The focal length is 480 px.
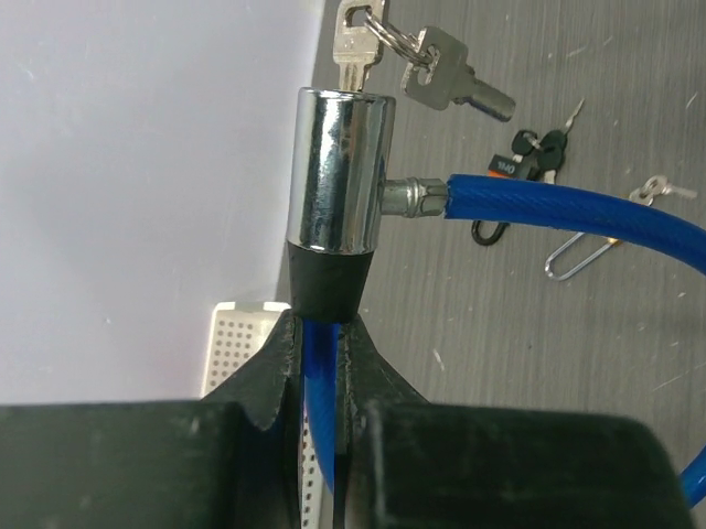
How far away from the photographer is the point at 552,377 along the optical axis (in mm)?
398

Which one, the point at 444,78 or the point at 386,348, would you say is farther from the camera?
the point at 386,348

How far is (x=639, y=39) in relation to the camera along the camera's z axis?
1.311 feet

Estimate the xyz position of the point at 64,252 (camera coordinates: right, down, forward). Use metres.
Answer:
(-0.366, -0.015, 0.579)

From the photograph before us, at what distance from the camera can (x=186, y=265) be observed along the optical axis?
681 millimetres

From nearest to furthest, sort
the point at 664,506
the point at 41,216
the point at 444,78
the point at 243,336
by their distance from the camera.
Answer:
the point at 664,506, the point at 444,78, the point at 41,216, the point at 243,336

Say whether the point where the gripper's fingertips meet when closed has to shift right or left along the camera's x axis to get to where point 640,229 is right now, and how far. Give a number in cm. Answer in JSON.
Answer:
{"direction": "right", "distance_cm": 9.8}

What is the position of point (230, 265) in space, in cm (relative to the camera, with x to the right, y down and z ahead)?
(-19.0, 0.1, 72.5)

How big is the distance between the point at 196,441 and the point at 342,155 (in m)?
0.088

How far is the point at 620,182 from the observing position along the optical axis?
38.8 cm

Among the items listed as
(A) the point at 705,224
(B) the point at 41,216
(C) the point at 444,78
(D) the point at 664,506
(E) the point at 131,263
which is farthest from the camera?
(E) the point at 131,263

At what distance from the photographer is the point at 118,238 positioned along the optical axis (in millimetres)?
620

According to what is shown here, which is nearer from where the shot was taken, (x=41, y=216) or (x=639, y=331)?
(x=639, y=331)

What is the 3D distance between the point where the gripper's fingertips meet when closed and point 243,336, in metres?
0.599

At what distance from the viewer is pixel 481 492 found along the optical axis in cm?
3.1

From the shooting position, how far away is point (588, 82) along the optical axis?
42.5cm

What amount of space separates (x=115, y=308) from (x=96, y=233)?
4.03 inches

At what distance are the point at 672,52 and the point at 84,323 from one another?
2.216ft

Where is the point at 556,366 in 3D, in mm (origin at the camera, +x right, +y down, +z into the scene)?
(165, 83, 396)

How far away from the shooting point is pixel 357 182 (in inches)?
4.50

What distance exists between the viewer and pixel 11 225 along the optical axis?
54.1 centimetres

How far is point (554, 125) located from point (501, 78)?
89mm

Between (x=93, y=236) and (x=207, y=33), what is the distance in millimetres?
345

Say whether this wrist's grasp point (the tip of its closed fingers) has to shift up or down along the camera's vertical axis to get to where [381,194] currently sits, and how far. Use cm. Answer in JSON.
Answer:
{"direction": "up", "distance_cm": 3.7}

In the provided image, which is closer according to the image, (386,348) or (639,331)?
(639,331)

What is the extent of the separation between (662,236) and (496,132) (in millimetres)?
361

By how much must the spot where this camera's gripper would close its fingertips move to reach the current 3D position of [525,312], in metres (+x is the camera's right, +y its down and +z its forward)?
(0.162, 0.023, 0.277)
